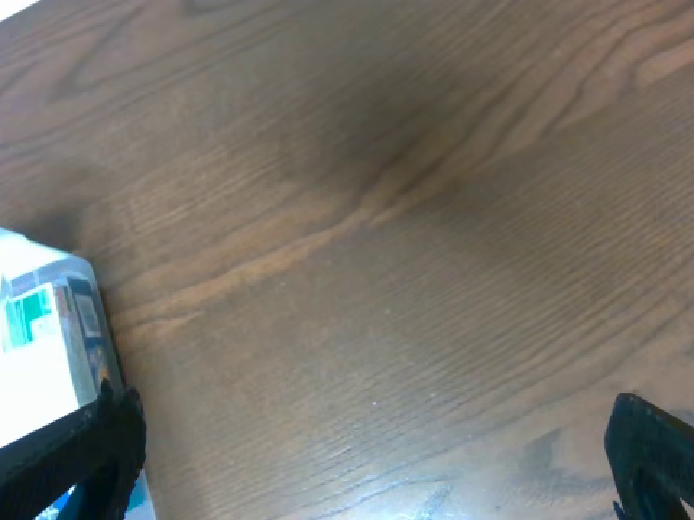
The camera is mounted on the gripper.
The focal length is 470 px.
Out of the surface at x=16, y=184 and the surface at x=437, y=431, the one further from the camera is the surface at x=16, y=184.
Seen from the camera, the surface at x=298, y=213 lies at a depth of 14.2 inches.
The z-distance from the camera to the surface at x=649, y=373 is 11.4 inches.
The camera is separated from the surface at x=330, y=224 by 13.9 inches.
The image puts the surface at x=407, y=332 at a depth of 12.8 inches.
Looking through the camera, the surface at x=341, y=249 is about 13.7 inches away.
